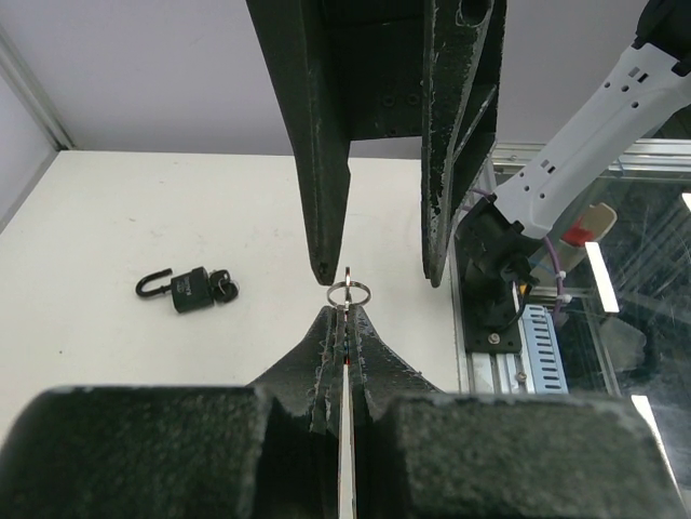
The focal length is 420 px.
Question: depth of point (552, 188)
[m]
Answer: 0.426

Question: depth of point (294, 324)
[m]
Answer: 0.558

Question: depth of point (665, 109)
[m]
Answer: 0.359

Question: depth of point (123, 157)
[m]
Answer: 0.764

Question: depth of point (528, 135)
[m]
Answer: 0.747

